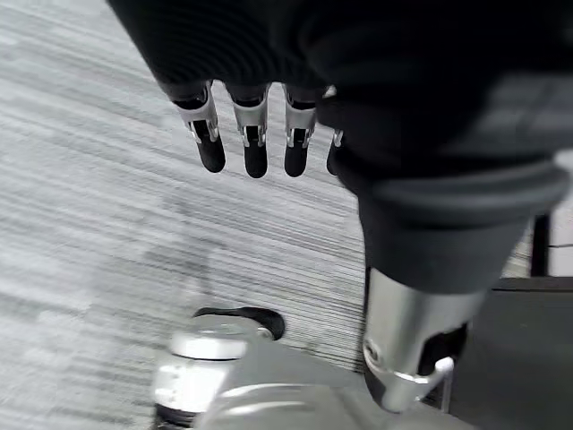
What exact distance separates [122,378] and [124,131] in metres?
0.477

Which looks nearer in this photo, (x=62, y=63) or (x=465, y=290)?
(x=465, y=290)

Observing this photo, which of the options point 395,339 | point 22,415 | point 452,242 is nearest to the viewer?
point 452,242

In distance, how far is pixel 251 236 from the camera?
59.5cm

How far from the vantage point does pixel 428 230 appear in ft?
0.218

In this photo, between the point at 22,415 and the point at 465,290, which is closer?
the point at 465,290

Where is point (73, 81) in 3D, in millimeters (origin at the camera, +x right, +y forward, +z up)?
(-449, 571, 307)

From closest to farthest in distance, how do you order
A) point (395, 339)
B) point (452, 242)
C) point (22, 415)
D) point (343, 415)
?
point (452, 242)
point (395, 339)
point (343, 415)
point (22, 415)

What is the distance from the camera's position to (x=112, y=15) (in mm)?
610

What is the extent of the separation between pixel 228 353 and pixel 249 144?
0.548 feet

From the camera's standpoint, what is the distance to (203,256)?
1.862 ft

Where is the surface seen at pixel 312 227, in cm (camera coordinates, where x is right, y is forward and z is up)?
(4.5, 63.2, 1.0)

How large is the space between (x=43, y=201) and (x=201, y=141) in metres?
0.553

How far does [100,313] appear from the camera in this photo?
20.30 inches

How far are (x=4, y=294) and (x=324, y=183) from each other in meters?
0.648

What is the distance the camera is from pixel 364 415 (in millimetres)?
164

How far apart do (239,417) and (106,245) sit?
501 mm

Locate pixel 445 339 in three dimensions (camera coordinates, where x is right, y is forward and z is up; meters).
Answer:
(0.048, 0.088, -0.034)

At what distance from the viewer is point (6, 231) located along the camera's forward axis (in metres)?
0.504

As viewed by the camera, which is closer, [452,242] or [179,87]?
[452,242]

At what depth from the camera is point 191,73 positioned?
0.259 feet

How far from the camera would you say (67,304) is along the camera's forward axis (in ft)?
1.663

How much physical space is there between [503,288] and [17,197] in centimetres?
81.5
